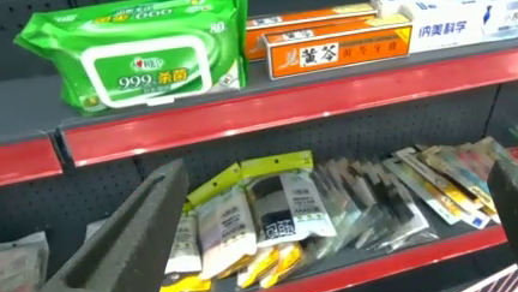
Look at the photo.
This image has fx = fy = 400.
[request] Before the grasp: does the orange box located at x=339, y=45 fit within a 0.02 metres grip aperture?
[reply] no
